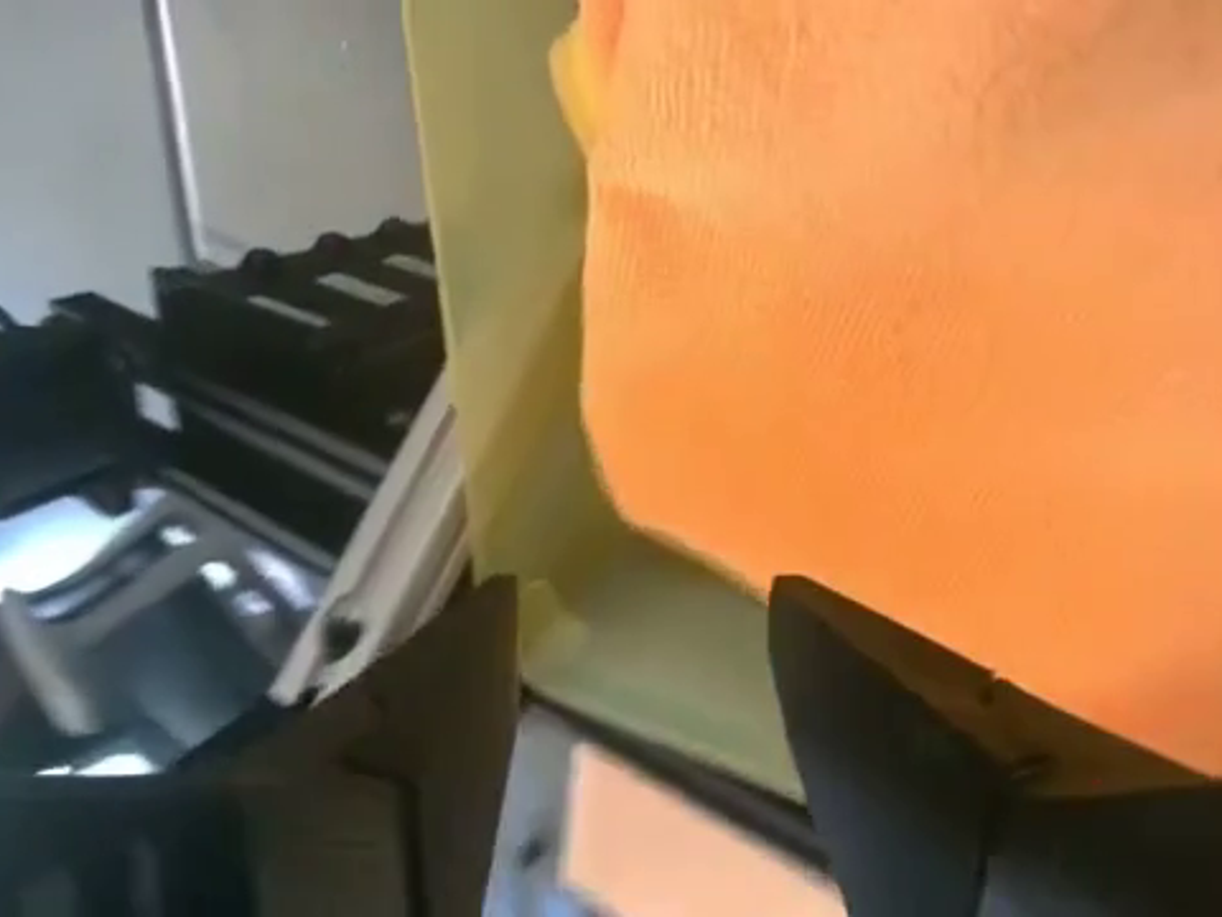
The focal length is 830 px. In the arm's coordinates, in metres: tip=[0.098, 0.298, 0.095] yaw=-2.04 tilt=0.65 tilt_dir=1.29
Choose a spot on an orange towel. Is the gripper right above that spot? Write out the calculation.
Orange towel: at (971, 332)
Where the gripper would land: (879, 389)
Error right in the image ≈ 0.015 m
Error up in the image ≈ 0.015 m
Image right, in the arm's axes = (cos(yaw), sin(yaw)) = (cos(-2.04), sin(-2.04)) = (-0.452, -0.892)
Image up, in the arm's axes = (-sin(yaw), cos(yaw)) = (0.892, -0.452)
Move = error right * image right + error up * image up = 0.015 * (-0.452, -0.892) + 0.015 * (0.892, -0.452) = (0.007, -0.020) m
New position = tip + move = (0.098, 0.298) + (0.007, -0.020) = (0.105, 0.278) m
Length of the move = sqrt(0.007^2 + (-0.020)^2) = 0.021 m
Lined up (within 0.02 m)? 0.021 >= 0.02, so no
